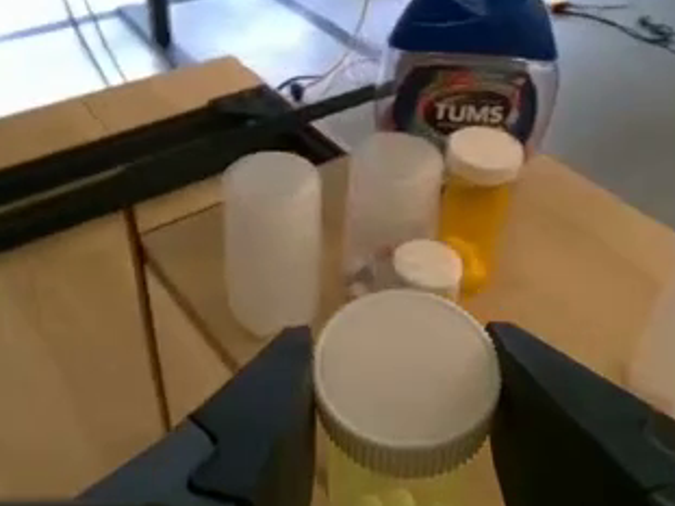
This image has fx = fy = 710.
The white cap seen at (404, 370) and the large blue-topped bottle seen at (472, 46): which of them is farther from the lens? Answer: The large blue-topped bottle.
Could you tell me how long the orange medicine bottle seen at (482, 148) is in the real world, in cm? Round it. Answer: Roughly 6 cm.
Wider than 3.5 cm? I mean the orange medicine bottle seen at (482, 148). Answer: No.
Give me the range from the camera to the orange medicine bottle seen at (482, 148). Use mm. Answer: Roughly 246 mm.
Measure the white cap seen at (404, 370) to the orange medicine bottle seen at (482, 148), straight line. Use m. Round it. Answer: Roughly 0.16 m.
